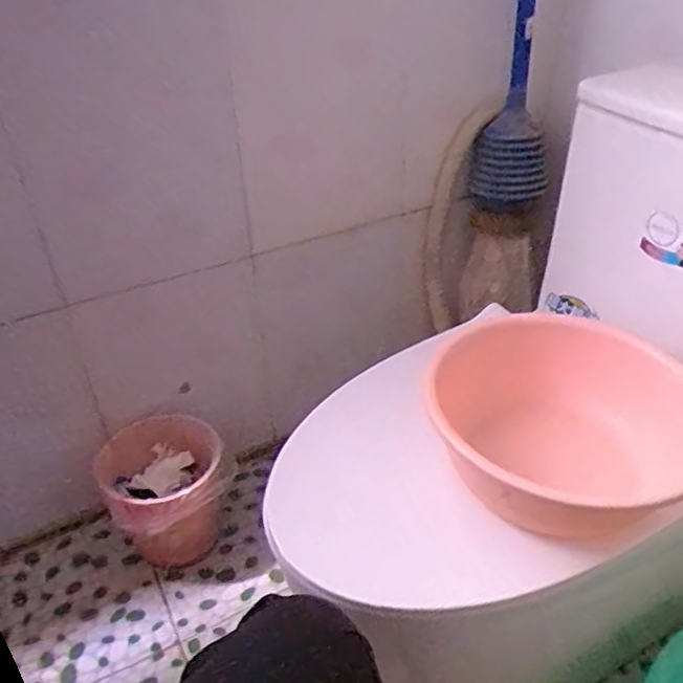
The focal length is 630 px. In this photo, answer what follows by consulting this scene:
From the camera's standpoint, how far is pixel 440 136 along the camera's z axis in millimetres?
1140

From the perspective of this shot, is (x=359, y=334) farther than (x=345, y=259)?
Yes

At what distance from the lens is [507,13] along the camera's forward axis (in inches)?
41.49

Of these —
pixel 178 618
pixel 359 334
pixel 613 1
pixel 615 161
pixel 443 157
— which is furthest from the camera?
pixel 359 334

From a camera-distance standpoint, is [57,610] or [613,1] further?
[57,610]

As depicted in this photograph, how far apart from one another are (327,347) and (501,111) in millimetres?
581

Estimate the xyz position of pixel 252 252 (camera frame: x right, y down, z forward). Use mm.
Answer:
(-159, -159, 1137)

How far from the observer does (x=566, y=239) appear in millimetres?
880

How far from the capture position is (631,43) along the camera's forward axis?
0.927 meters

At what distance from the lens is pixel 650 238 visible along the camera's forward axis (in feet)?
2.453

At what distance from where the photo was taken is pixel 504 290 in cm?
119.8

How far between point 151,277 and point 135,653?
1.991 ft

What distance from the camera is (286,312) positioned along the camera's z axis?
1.308 m

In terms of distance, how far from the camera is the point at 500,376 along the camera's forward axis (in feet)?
2.466

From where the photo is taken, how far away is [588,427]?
715 mm

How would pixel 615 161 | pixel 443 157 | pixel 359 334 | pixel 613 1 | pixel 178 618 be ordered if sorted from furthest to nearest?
pixel 359 334 → pixel 443 157 → pixel 178 618 → pixel 613 1 → pixel 615 161

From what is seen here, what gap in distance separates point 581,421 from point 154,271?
2.365 feet

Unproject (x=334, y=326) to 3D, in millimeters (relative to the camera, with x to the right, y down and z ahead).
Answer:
(-14, -32, 1334)

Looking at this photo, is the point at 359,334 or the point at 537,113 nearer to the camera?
the point at 537,113

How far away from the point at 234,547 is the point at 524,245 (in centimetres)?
76.3

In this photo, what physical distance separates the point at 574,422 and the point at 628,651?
1.322 feet

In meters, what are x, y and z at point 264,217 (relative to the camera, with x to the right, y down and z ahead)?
(-0.132, -0.213, 1.082)

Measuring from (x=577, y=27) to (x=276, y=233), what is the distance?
583mm
